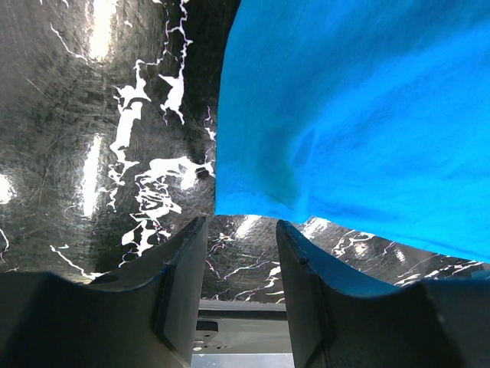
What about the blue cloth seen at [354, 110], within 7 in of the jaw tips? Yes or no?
yes
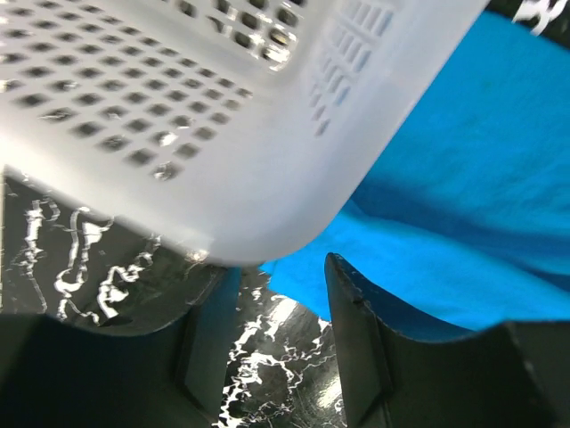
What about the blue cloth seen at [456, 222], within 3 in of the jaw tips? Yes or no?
no
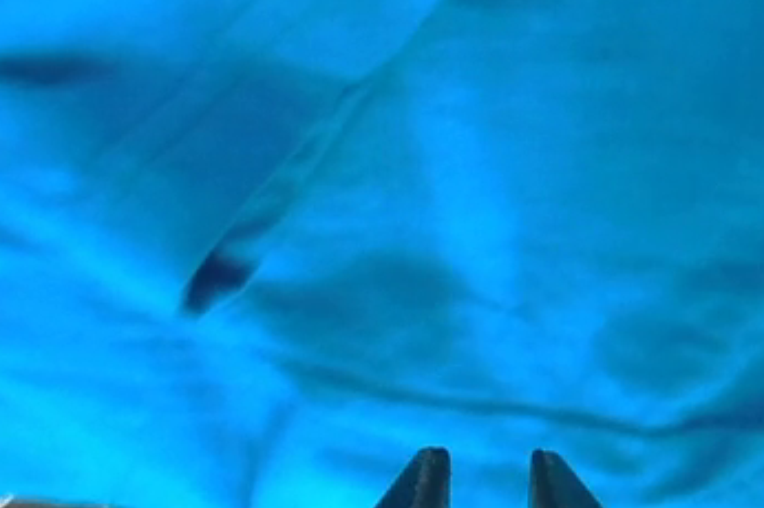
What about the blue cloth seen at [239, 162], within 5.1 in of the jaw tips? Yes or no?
yes
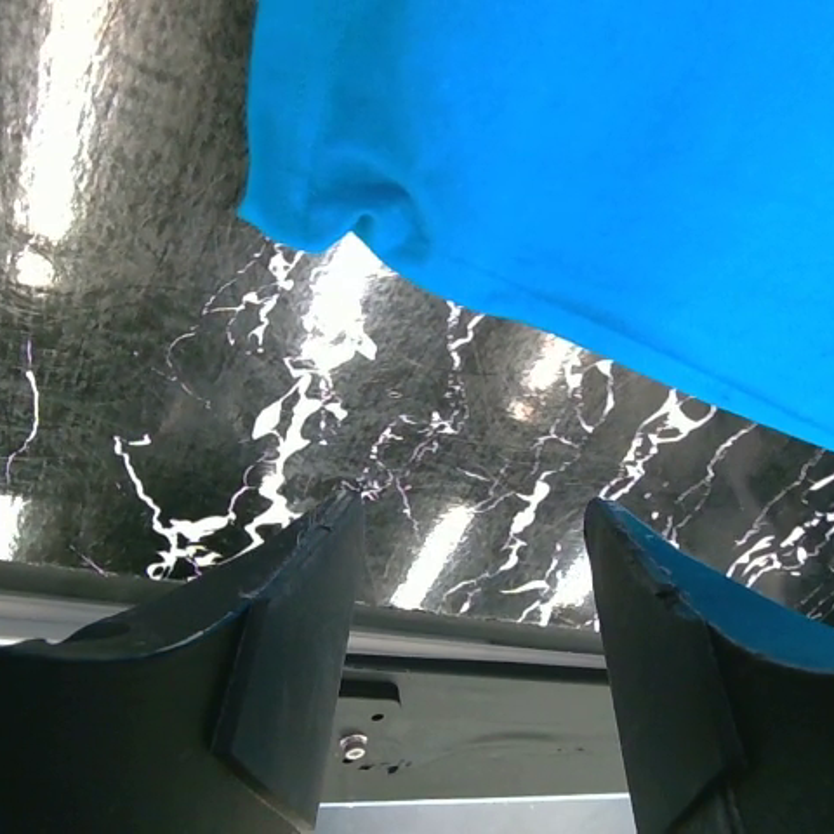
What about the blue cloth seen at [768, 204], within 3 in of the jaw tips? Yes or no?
no
